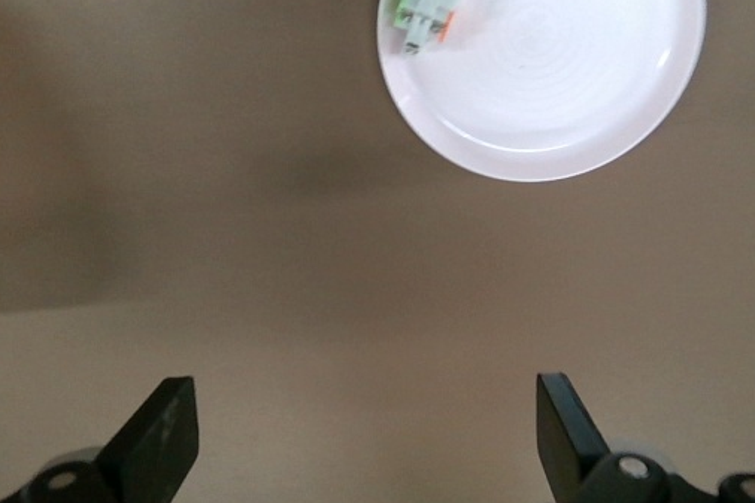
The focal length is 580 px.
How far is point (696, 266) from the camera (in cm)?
40.0
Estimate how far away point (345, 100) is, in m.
0.380
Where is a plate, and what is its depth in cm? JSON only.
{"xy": [569, 54], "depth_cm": 35.1}
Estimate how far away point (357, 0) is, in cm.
35.4
